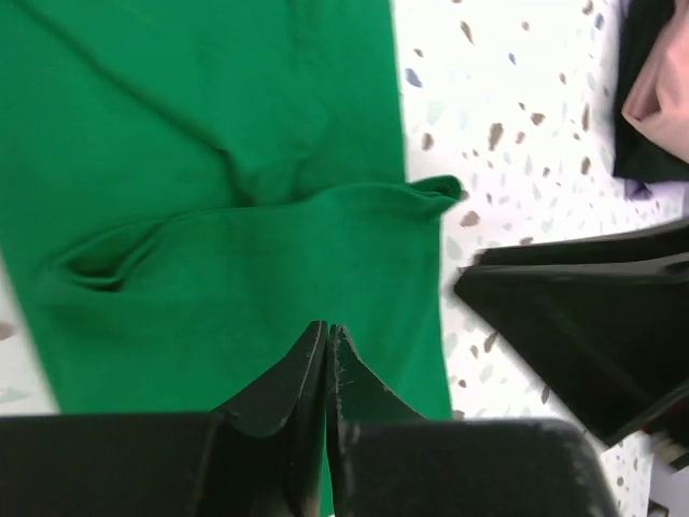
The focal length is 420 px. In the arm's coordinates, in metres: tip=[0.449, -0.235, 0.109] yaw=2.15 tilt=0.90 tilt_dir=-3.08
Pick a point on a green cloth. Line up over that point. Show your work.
Green cloth: at (207, 198)
Where the gripper would land: (250, 296)
Gap right in the picture ~ -0.018 m
Gap up in the picture ~ 0.050 m
Picture right, in the arm's axes = (cos(yaw), sin(yaw)) = (cos(2.15), sin(2.15)) = (-0.547, 0.837)
Picture up, in the arm's axes = (-sin(yaw), cos(yaw)) = (-0.837, -0.547)
Move = gap right * picture right + gap up * picture up = -0.018 * (-0.547, 0.837) + 0.050 * (-0.837, -0.547) = (-0.032, -0.042) m
Target = tip + move = (0.449, -0.235) + (-0.032, -0.042) = (0.417, -0.277) m
Distance to move = sqrt((-0.032)**2 + (-0.042)**2) = 0.053 m
Lined up before the move (within 0.02 m)? 0.053 >= 0.02, so no
